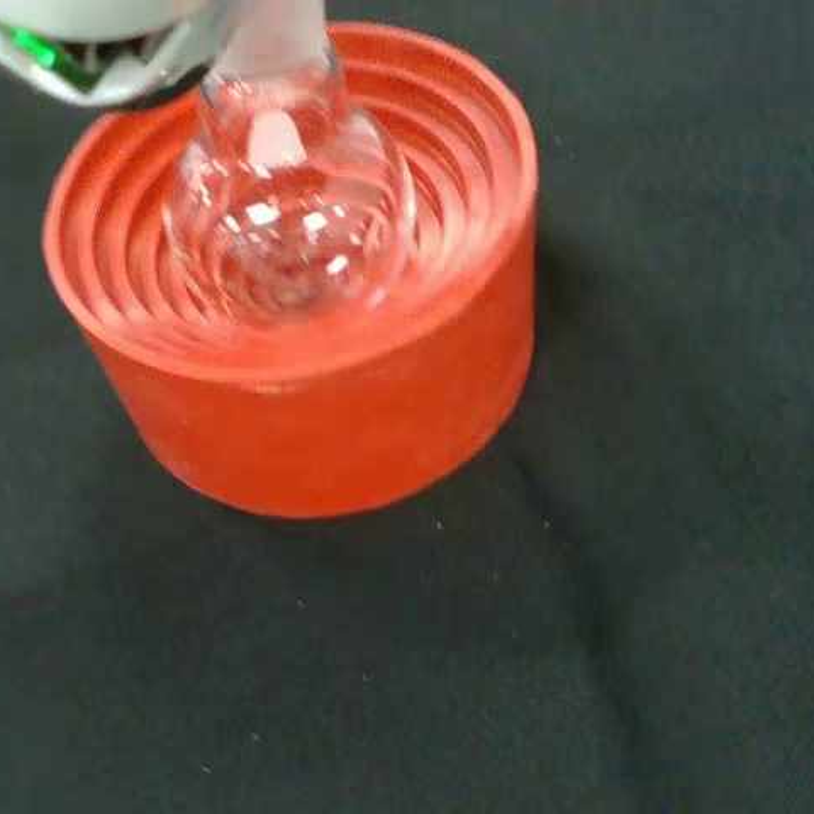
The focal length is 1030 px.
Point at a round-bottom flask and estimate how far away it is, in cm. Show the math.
Position in the image: (289, 192)
Edge pixels: (172, 197), (377, 125)
Size in the image = sqrt((377 - 172)^2 + (197 - 125)^2) = 217 px
Real size ≈ 4.1 cm
Depth = focal length * real size / size in the image = 1030 * 4.1 / 217 = 19.5 cm
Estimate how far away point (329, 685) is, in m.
0.189
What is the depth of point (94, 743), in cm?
19.2
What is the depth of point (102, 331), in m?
0.184
